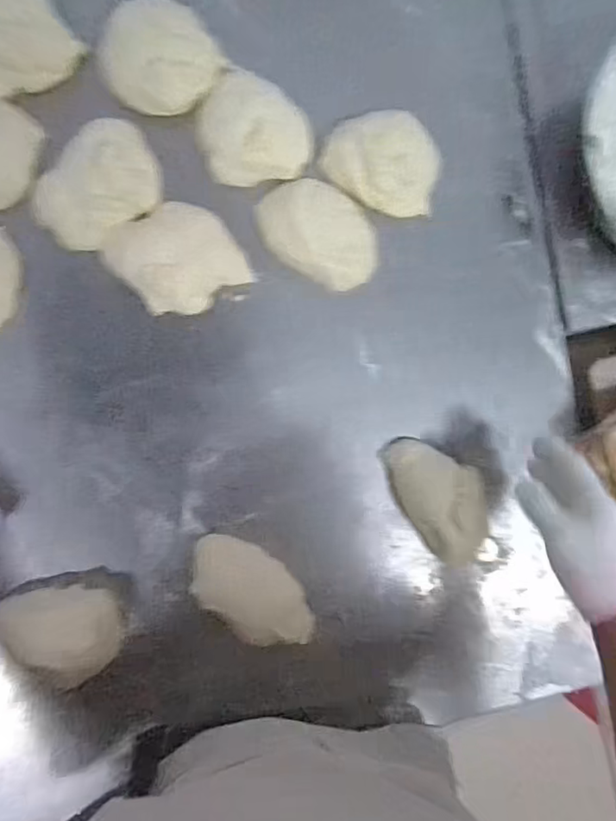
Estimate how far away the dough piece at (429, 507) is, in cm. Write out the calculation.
Edge pixels: (391, 440), (475, 558)
Actual size ≈ 15.6 cm
Apparent size = sqrt((475 - 391)^2 + (558 - 440)^2) = 145 px
Focal length ≈ 560 px
Distance = focal length * actual size / apparent size = 560 * 15.6 / 145 = 60.2 cm
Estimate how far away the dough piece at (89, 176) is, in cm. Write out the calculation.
Edge pixels: (49, 230), (144, 135)
Actual size ≈ 13.3 cm
Apparent size = sqrt((144 - 49)^2 + (230 - 135)^2) = 134 px
Distance = focal length * actual size / apparent size = 560 * 13.3 / 134 = 55.6 cm
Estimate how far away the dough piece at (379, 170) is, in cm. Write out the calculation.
Edge pixels: (317, 162), (441, 162)
Actual size ≈ 13.2 cm
Apparent size = 441 - 317 = 124 px
Distance = focal length * actual size / apparent size = 560 * 13.2 / 124 = 59.6 cm
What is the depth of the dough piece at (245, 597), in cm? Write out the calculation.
Edge pixels: (195, 545), (311, 640)
Actual size ≈ 15.4 cm
Apparent size = sqrt((311 - 195)^2 + (640 - 545)^2) = 150 px
Distance = focal length * actual size / apparent size = 560 * 15.4 / 150 = 57.5 cm
